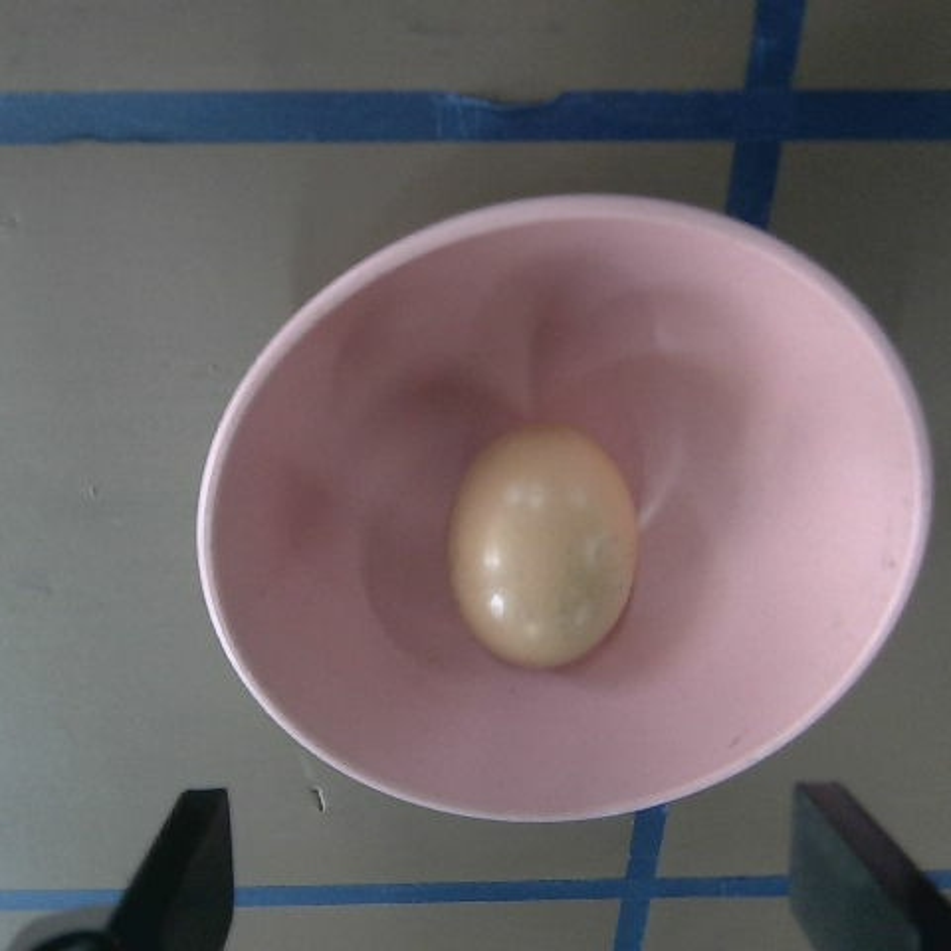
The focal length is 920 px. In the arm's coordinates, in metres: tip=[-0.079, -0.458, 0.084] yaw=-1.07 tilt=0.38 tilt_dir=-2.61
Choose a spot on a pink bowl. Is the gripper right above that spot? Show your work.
Pink bowl: pixel (312, 496)
Spot straight below the gripper: (486, 636)
Offset right in the image ≈ -0.037 m
Offset up in the image ≈ 0.030 m
Image right, in the arm's axes = (cos(yaw), sin(yaw)) = (cos(-1.07), sin(-1.07)) = (0.480, -0.877)
Image up, in the arm's axes = (-sin(yaw), cos(yaw)) = (0.877, 0.480)
Move = offset right × image right + offset up × image up = -0.037 × (0.480, -0.877) + 0.030 × (0.877, 0.480) = (0.009, 0.047) m
New position = tip + move = (-0.079, -0.458) + (0.009, 0.047) = (-0.070, -0.411) m
Distance to move = √(0.009² + 0.047²) = 0.048 m
Lined up (within 0.02 m)? 0.048 ≥ 0.02, so no
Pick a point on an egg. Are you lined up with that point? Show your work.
Egg: pixel (543, 545)
Spot straight below the gripper: (486, 636)
Offset right in the image ≈ 0.012 m
Offset up in the image ≈ 0.023 m
Image right, in the arm's axes = (cos(yaw), sin(yaw)) = (cos(-1.07), sin(-1.07)) = (0.480, -0.877)
Image up, in the arm's axes = (-sin(yaw), cos(yaw)) = (0.877, 0.480)
Move = offset right × image right + offset up × image up = 0.012 × (0.480, -0.877) + 0.023 × (0.877, 0.480) = (0.026, 0.001) m
New position = tip + move = (-0.079, -0.458) + (0.026, 0.001) = (-0.053, -0.457) m
Distance to move = √(0.026² + 0.001²) = 0.026 m
Lined up (within 0.02 m)? 0.026 ≥ 0.02, so no
